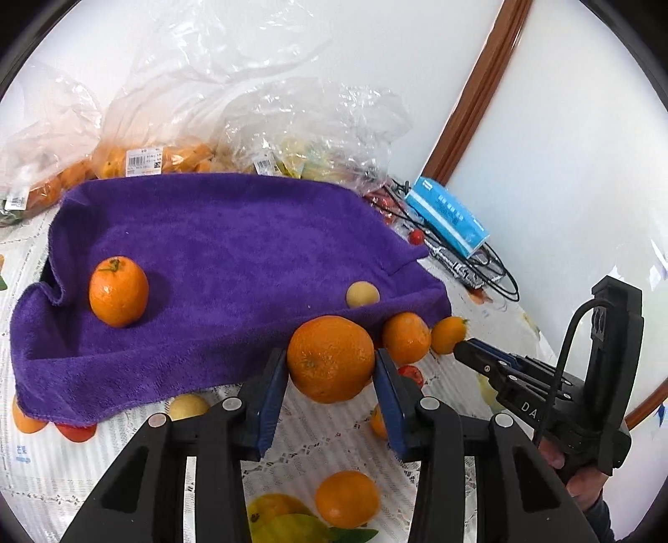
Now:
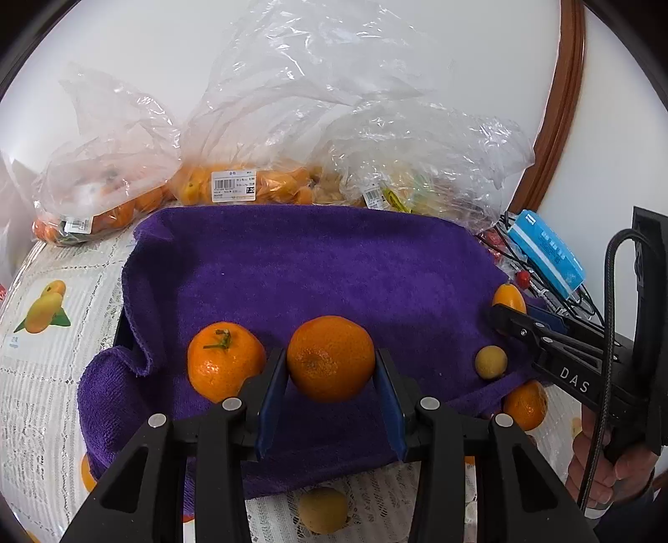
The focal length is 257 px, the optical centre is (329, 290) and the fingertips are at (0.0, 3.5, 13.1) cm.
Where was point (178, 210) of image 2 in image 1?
[95, 182]
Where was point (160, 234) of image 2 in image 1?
[79, 199]
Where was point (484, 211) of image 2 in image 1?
[370, 174]
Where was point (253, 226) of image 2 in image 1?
[154, 192]
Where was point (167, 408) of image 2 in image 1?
[75, 337]
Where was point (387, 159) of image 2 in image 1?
[275, 131]
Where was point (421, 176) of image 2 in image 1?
[308, 145]
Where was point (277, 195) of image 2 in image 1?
[179, 168]
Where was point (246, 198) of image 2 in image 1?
[154, 172]
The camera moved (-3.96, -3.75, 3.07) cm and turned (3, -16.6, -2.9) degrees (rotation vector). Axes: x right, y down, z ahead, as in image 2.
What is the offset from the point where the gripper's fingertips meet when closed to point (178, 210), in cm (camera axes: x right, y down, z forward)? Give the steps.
Match in image 1: (95, 182)
Lens distortion: too large to triangulate
Depth ~ 19.3 cm
Right of the camera ~ -13.6 cm
Down from the camera ~ -7.2 cm
From the fingertips = (right, down, depth) - fingertips = (-13.6, -7.2, 19.3) - (0.0, 3.5, 13.1) = (-13.6, -10.7, 6.2) cm
Would the fingertips close on that exact spot? no
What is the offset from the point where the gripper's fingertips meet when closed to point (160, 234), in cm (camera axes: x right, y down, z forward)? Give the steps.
Match in image 1: (79, 199)
Lens distortion: too large to triangulate
Depth ~ 16.0 cm
Right of the camera ~ -12.7 cm
Down from the camera ~ -4.2 cm
From the fingertips = (right, down, depth) - fingertips = (-12.7, -4.2, 16.0) - (0.0, 3.5, 13.1) = (-12.7, -7.7, 2.9) cm
Would the fingertips close on that exact spot? no
